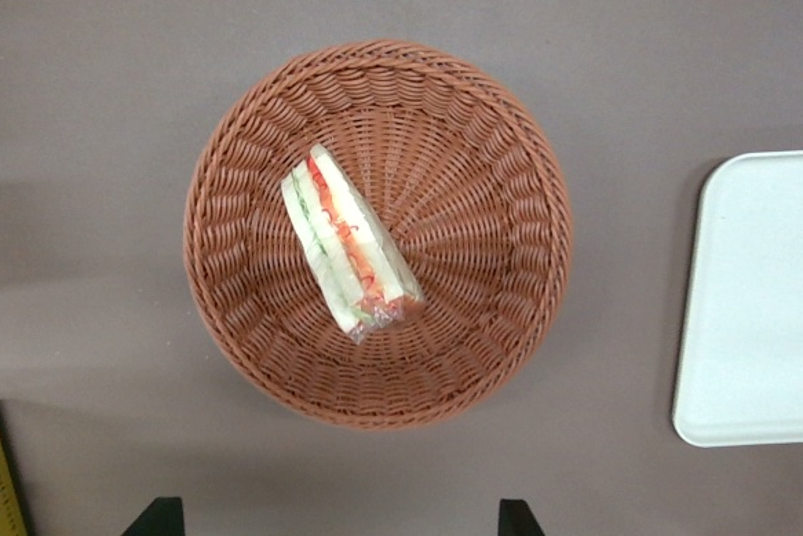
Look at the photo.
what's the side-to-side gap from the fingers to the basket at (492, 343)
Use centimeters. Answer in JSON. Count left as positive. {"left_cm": -10.3}
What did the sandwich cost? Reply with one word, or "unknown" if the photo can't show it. Unknown
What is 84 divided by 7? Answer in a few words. It is 12.
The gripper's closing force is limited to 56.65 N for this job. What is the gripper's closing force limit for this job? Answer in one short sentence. The closing force limit is 56.65 N.
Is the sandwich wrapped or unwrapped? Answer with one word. Wrapped
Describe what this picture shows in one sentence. A wrapped sandwich lies in a round reddish-brown woven basket on a grey surface, with part of a white tray at the right and two dark gripper tips at the bottom edge.
